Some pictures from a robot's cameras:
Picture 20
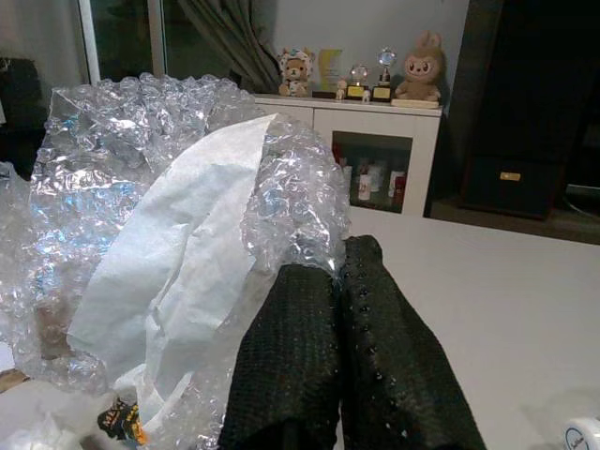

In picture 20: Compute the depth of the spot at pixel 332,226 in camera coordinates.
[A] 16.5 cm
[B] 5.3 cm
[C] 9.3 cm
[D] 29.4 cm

C

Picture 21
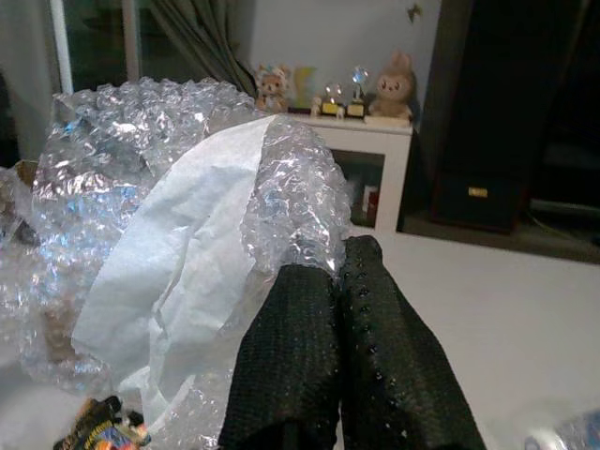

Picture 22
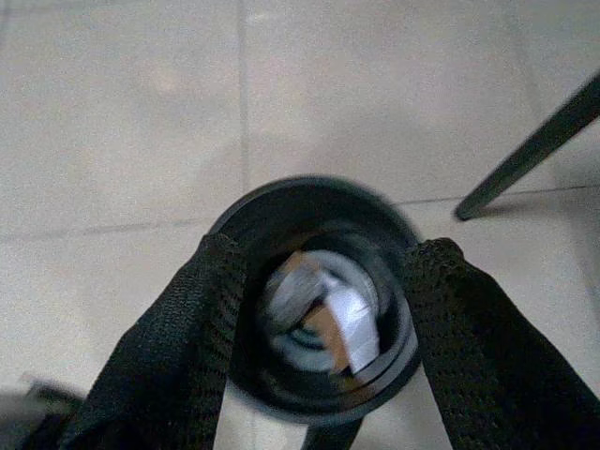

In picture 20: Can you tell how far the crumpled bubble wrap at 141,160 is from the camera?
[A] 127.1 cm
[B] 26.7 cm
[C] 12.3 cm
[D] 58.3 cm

C

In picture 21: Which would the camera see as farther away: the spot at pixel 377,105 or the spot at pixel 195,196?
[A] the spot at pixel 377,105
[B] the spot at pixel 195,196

A

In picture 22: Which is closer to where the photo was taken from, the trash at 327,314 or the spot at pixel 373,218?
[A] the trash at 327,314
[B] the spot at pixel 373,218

B

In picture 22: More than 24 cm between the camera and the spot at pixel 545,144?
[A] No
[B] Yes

B

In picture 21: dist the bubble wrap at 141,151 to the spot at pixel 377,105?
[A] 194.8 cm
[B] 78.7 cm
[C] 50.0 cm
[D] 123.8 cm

D

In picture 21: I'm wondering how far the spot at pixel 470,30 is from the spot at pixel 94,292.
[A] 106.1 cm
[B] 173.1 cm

A

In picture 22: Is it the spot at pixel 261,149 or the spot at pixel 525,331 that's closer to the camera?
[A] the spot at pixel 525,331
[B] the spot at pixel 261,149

A

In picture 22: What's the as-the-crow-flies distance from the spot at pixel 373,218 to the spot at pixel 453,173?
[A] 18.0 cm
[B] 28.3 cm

B

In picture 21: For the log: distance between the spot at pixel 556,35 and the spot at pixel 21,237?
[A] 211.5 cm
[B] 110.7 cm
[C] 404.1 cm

B

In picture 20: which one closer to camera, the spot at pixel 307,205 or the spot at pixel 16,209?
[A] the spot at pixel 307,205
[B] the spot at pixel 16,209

A

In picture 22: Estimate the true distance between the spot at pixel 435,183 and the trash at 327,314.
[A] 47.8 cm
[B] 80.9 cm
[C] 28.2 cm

C

